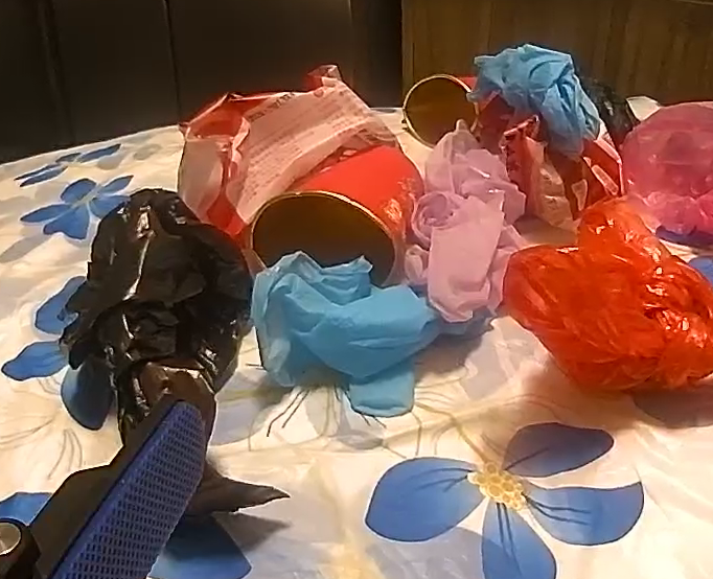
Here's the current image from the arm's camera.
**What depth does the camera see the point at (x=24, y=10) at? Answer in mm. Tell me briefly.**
The point at (x=24, y=10) appears at a camera distance of 1188 millimetres.

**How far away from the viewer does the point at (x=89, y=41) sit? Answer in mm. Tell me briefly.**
The camera is separated from the point at (x=89, y=41) by 1145 millimetres.

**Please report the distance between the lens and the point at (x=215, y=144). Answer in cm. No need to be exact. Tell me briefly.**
The distance from the camera to the point at (x=215, y=144) is 31 centimetres.

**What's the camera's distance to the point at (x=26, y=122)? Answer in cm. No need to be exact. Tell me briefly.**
Seen from the camera, the point at (x=26, y=122) lies at a depth of 130 centimetres.

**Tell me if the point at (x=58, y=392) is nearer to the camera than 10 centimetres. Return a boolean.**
false

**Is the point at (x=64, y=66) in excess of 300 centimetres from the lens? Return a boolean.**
false

